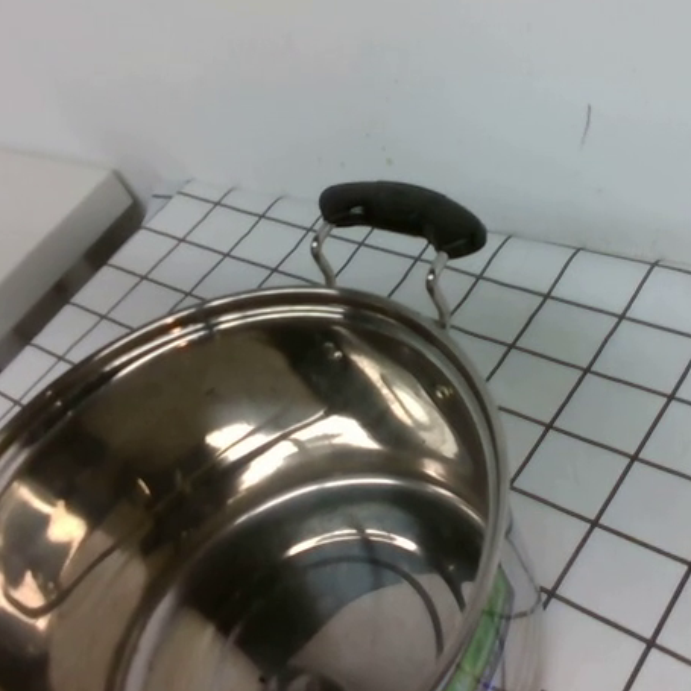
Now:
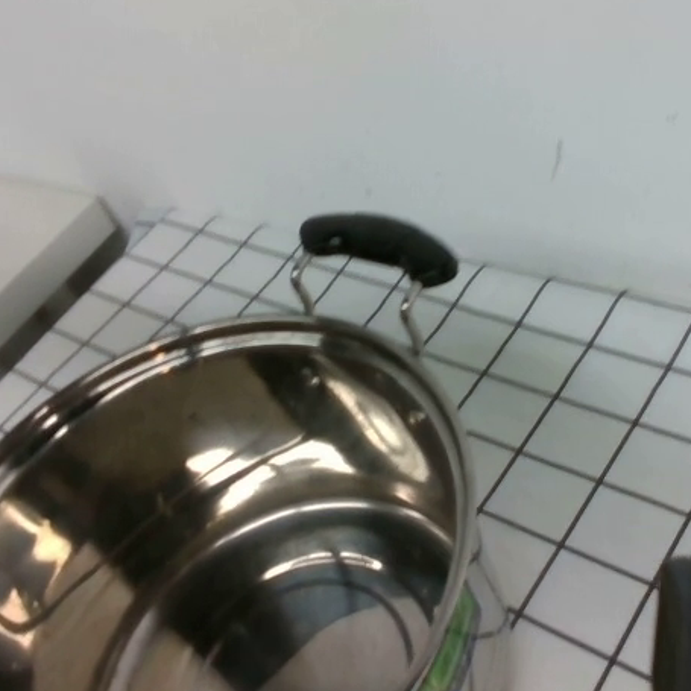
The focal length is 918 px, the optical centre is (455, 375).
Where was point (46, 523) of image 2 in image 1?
[60, 503]
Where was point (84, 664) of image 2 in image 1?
[103, 646]
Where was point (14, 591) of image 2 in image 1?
[28, 573]
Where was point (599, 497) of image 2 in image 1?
[634, 474]
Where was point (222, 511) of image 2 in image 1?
[244, 486]
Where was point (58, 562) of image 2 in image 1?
[73, 543]
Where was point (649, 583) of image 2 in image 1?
[688, 563]
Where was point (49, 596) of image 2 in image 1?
[65, 577]
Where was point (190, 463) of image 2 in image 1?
[209, 439]
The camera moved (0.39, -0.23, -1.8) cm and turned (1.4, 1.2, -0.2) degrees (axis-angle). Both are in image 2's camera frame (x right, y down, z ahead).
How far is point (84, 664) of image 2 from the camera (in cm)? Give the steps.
Same point in image 1: (103, 646)
Lens distortion: small
With the camera's turn undone = (103, 646) rotated by (-1.4, -1.2, 0.2) degrees = (77, 672)
Shift in y = 672 - 664 = 8 px, too small to triangulate
Depth by eye ≈ 39.7 cm
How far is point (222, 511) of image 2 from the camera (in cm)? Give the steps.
Same point in image 1: (244, 486)
Lens distortion: small
With the camera's turn undone = (244, 486) rotated by (-1.4, -1.2, 0.2) degrees = (223, 509)
Shift in y = 509 - 511 = -2 px, too small to triangulate
Depth by eye ≈ 43.1 cm
